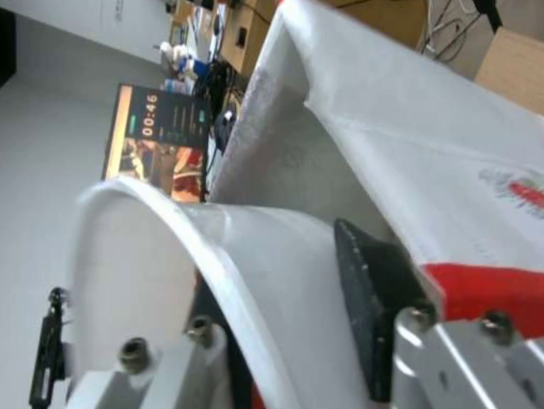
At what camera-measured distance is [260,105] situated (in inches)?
12.15

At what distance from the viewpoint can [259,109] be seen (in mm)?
310

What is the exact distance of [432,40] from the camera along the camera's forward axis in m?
1.610

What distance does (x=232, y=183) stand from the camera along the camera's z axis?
1.123 ft

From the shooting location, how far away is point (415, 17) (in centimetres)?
156.9

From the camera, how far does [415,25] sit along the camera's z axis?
5.200ft

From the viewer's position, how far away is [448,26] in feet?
5.091

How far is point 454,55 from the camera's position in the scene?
4.958ft
